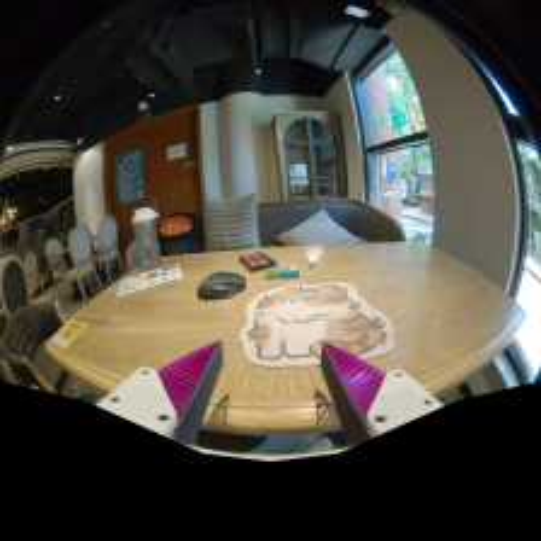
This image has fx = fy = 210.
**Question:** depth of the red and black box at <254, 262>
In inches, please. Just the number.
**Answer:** 24.0

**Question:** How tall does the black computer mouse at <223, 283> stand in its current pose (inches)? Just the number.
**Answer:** 1.3

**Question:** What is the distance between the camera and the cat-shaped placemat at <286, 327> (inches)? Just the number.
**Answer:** 13.4

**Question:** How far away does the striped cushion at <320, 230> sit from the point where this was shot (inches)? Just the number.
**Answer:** 56.8

